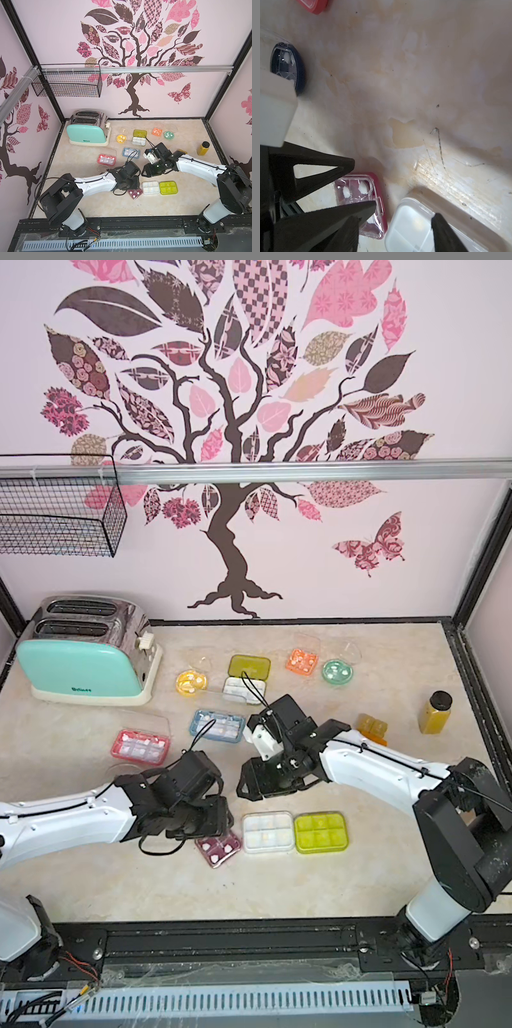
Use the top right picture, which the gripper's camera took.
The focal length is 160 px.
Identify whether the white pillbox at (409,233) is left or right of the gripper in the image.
right
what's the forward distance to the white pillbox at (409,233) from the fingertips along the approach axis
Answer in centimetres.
3.5 centimetres
